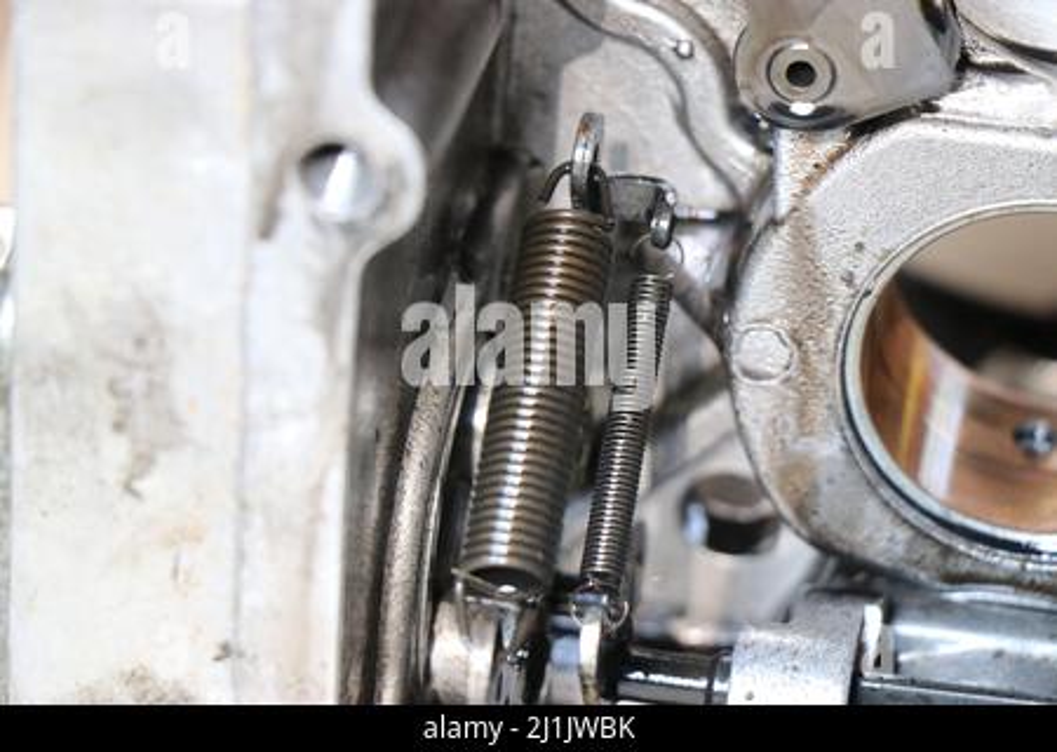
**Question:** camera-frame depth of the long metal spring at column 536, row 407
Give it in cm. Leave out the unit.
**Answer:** 63.0

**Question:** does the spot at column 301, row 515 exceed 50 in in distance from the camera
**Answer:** No.

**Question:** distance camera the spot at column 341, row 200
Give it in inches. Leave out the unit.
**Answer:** 23.1

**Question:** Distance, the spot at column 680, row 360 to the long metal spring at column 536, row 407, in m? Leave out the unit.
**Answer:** 0.091

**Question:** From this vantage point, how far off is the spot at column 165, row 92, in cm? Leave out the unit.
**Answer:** 59.0

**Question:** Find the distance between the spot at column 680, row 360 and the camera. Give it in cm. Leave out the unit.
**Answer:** 71.4

